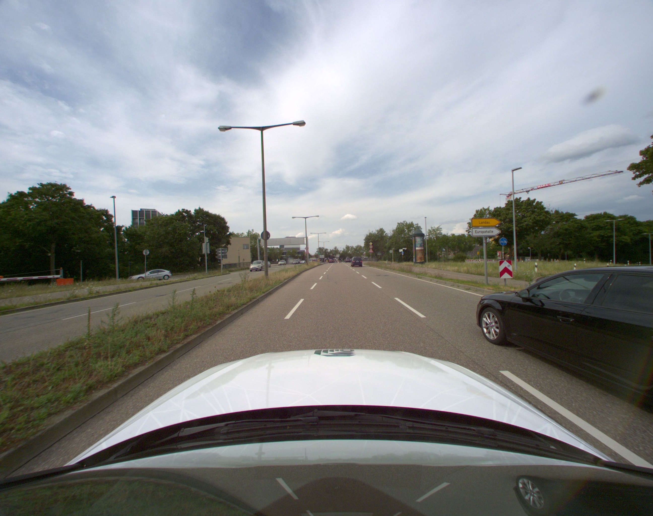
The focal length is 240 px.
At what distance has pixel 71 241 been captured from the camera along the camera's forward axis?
29.2m

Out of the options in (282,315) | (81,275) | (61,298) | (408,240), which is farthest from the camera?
(408,240)

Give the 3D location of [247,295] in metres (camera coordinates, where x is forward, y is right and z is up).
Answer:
(7.92, -2.72, -1.23)

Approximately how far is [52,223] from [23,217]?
7.09 ft

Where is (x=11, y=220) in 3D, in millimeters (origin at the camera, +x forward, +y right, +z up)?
(24878, -32552, 3646)

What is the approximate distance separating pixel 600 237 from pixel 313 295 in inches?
3944

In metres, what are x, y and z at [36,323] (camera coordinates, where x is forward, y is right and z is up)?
(7.30, -8.81, -1.96)

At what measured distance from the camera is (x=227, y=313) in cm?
628

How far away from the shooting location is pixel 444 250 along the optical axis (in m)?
55.1

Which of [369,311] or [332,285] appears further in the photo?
[332,285]

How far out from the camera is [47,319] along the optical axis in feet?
25.6

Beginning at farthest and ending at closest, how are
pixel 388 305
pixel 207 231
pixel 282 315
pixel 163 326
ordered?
pixel 207 231
pixel 388 305
pixel 282 315
pixel 163 326

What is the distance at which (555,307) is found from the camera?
302 cm

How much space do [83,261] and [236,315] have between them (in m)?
44.3

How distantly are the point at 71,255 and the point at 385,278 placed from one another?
43.6 m

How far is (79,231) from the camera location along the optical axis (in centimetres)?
3130

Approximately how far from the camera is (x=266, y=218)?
15714mm

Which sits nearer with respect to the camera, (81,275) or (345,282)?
(345,282)

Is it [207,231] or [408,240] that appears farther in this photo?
[408,240]

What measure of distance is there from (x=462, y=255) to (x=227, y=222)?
58643 mm

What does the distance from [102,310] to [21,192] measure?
3092 centimetres

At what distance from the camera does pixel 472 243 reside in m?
54.0

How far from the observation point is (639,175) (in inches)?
743
